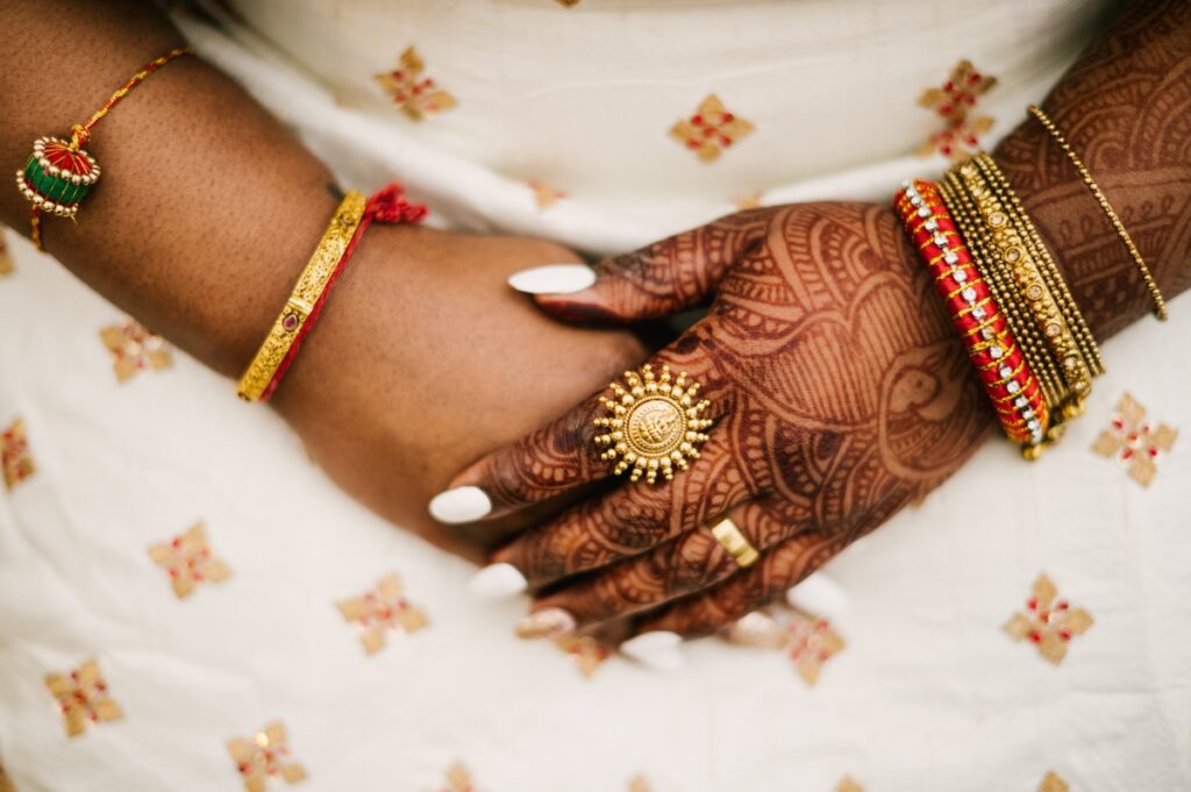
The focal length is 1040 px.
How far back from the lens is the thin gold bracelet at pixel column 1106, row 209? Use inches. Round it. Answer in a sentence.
Looking through the camera, the thin gold bracelet at pixel column 1106, row 209 is about 9 in away.

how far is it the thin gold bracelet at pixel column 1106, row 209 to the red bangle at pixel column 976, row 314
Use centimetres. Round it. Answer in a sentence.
From the thin gold bracelet at pixel column 1106, row 209 to the red bangle at pixel column 976, row 314 it is 4 cm.

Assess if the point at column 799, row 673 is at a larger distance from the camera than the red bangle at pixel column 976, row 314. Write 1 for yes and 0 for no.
1

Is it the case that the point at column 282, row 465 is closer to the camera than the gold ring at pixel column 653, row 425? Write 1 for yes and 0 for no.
0

